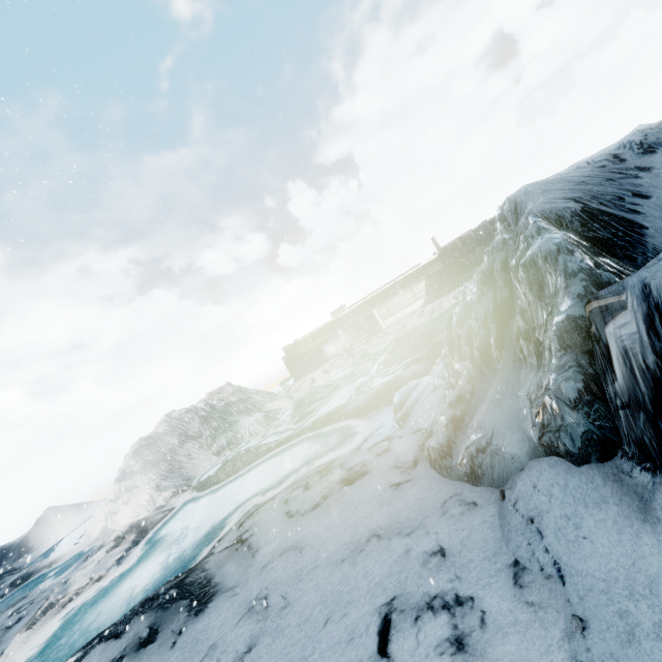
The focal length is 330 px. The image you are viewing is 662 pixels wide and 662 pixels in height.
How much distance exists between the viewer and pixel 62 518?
45.0 meters

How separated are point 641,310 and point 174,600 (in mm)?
12363

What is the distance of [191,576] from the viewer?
10.2 metres

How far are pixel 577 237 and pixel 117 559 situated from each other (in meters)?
24.2

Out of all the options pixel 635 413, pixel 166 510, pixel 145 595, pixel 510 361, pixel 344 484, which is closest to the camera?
pixel 635 413

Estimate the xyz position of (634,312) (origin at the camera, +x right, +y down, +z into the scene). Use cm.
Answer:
(358, -21, 390)

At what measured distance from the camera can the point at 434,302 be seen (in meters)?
38.0

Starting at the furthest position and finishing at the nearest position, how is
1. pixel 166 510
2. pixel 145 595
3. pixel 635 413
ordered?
pixel 166 510 → pixel 145 595 → pixel 635 413

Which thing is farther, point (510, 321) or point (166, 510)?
point (166, 510)

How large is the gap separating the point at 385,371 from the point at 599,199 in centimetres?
1799

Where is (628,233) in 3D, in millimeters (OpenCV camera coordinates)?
(5868, -1929, 6531)

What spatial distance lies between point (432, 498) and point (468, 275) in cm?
3507

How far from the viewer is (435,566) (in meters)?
5.79

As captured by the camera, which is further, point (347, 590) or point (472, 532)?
point (347, 590)

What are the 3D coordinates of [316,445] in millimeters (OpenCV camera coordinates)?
(-814, 6205, 17969)

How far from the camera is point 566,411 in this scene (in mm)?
5230

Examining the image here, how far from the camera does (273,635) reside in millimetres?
6480

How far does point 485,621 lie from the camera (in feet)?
14.7

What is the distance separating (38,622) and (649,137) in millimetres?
29320

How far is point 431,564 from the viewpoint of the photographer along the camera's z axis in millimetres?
5883

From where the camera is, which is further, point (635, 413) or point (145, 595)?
point (145, 595)

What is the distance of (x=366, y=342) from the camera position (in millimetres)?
38406

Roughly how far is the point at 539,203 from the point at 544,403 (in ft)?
16.1
